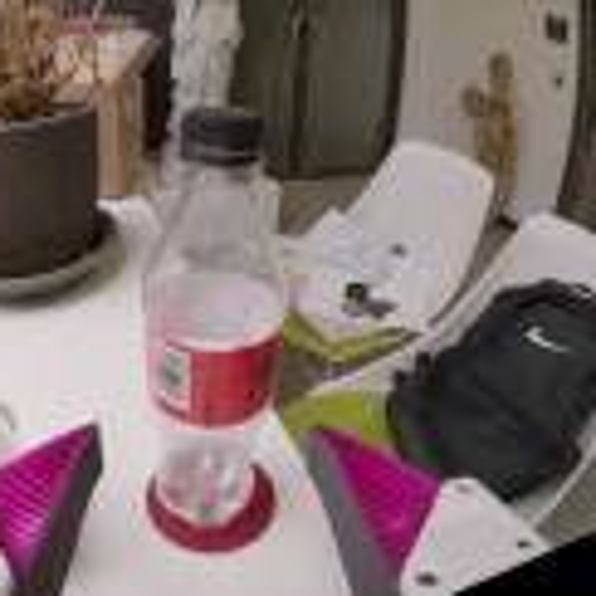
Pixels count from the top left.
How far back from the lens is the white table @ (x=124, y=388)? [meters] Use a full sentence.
The depth of the white table @ (x=124, y=388) is 0.344 metres.

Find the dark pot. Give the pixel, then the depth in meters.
(x=17, y=192), 0.365 metres

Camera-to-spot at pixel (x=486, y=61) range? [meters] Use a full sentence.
Relative to the camera, the spot at pixel (x=486, y=61) sits at a depth of 2.769 metres.

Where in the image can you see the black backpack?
(x=525, y=378)

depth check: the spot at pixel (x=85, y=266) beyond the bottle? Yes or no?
yes

